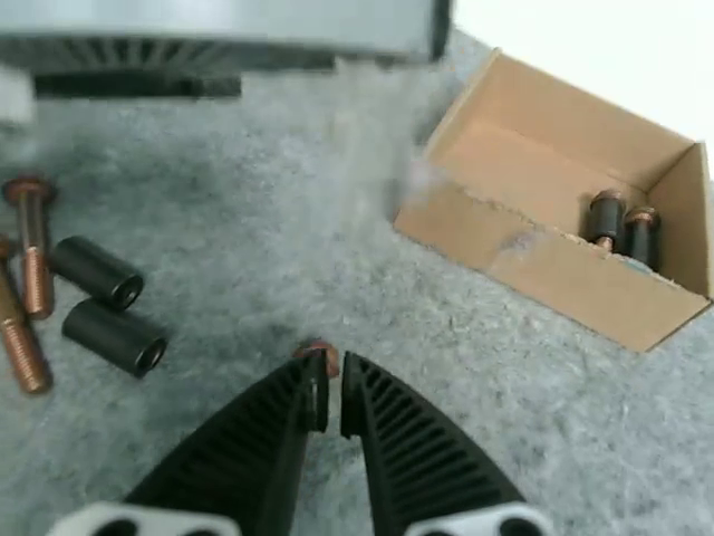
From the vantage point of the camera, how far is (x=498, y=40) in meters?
0.447

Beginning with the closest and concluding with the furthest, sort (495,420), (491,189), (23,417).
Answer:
(23,417), (495,420), (491,189)

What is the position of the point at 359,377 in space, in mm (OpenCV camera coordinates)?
(-2, 26, 118)

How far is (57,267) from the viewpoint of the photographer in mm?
205

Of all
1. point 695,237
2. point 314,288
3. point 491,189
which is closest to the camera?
point 314,288

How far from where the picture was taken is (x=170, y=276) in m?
0.224

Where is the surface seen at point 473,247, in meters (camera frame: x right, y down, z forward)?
(0.053, -0.011, 0.257)

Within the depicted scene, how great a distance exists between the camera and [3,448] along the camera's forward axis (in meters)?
0.168

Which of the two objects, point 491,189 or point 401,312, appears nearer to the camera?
point 401,312

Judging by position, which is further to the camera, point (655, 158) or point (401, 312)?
point (655, 158)

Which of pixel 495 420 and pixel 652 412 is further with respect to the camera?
pixel 652 412

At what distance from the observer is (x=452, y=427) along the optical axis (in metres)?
0.098

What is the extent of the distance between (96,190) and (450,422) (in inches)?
8.55

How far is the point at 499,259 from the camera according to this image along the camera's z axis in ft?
0.839

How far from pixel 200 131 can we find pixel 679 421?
0.292 m

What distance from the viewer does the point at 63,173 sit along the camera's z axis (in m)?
0.245

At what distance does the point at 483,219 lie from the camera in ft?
0.792

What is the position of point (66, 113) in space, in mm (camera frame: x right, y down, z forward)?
(-163, -83, 271)

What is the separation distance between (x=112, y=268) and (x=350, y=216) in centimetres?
12.0

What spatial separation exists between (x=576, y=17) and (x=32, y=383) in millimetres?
431

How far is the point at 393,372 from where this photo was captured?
0.220 metres

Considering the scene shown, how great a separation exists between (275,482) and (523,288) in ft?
0.670

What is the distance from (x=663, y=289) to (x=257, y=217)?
0.196 m
